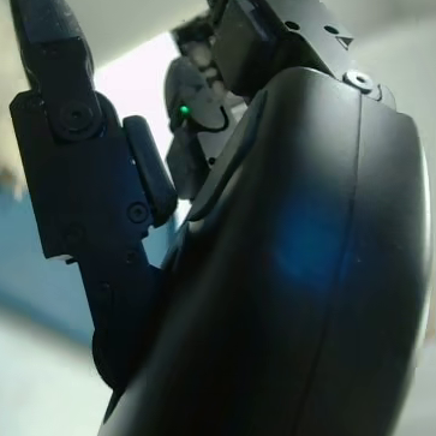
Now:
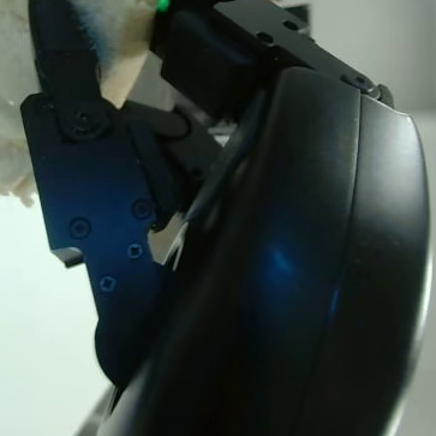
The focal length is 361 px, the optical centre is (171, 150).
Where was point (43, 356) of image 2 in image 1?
hidden
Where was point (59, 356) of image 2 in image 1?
hidden
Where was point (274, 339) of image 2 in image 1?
on the gripper
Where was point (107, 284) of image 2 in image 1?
on the gripper
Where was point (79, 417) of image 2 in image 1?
hidden
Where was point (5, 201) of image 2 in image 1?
hidden
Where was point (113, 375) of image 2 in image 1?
on the gripper
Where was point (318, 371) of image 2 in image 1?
on the gripper
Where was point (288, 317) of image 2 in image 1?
on the gripper
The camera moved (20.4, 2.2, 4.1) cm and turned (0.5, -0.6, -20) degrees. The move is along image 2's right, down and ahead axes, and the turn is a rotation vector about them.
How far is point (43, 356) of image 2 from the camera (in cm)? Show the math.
In image 1: hidden, so can't triangulate
Depth by eye ≈ 48.7 cm
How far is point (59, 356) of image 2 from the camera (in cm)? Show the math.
In image 1: hidden, so can't triangulate
Depth by eye ≈ 51.8 cm
